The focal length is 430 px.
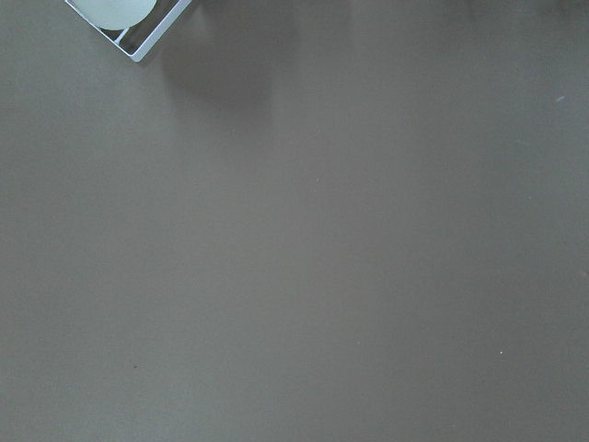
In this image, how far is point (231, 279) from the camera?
0.43m

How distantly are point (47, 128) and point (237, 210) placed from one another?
22.3 centimetres

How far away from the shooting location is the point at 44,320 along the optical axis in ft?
1.44

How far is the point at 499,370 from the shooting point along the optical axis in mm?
400

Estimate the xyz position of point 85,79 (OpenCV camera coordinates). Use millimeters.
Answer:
(-221, -152, 451)

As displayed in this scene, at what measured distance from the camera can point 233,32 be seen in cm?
44.0

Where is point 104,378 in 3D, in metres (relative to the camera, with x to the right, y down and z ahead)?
(-0.192, 0.156, 0.431)

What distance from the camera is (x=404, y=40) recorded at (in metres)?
0.42

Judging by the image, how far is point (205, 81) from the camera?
1.443 feet

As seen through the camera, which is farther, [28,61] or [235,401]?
[28,61]

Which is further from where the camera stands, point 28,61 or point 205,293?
point 28,61

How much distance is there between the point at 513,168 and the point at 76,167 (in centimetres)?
43.8

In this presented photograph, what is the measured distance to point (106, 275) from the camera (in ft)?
1.43

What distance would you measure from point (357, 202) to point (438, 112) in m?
0.12

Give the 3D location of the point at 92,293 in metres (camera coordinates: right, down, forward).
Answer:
(-0.206, 0.071, 0.437)

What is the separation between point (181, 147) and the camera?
43.8 centimetres

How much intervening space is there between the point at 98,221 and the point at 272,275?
0.19 metres

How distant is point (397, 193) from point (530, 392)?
22.2 centimetres

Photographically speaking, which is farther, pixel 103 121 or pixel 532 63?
pixel 103 121

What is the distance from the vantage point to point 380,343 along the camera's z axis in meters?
0.41

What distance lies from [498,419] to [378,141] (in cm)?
28.5
